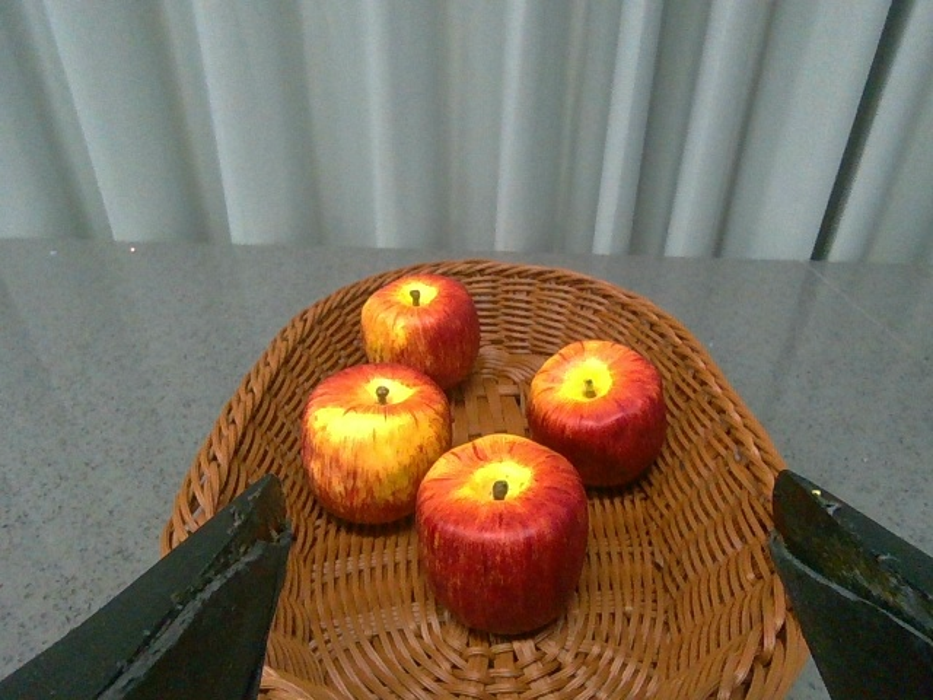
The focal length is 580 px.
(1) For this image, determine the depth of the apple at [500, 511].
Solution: Around 20.3 cm
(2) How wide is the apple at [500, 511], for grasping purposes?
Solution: Around 6.2 cm
